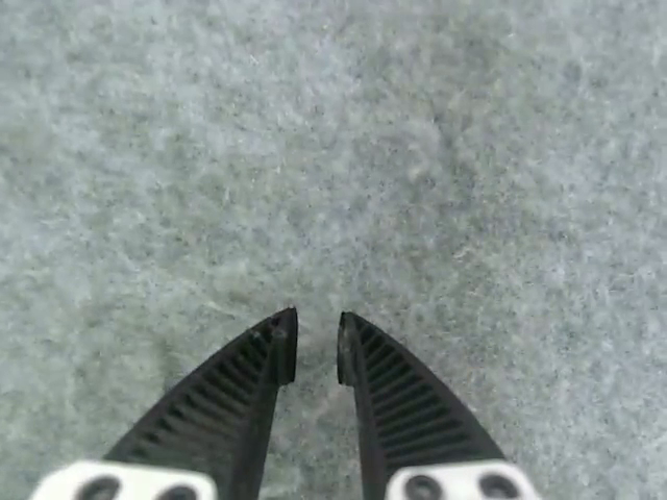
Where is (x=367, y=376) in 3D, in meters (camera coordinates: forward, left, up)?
(0.110, -0.006, -0.029)

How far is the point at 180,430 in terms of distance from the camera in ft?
0.29

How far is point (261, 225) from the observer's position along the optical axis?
0.14 meters

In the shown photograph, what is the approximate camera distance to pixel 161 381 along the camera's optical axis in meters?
0.13

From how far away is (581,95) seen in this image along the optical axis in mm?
157

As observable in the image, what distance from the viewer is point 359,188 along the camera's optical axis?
0.14 metres

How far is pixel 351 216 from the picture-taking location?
0.14 metres

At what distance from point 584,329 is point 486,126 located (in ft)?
0.24

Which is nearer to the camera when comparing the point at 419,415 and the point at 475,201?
the point at 419,415

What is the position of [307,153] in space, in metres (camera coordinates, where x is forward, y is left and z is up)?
(0.140, 0.011, 0.029)

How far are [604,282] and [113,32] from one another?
168 millimetres

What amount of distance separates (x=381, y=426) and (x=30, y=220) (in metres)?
0.11

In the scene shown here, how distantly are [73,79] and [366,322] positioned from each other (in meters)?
0.11

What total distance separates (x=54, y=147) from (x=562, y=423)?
170 mm

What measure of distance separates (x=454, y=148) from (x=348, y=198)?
37 millimetres

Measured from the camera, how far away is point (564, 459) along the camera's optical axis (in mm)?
149

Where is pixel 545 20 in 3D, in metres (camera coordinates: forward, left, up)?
(0.156, -0.067, 0.076)

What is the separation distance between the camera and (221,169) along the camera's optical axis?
135 millimetres

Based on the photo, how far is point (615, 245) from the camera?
6.14 inches
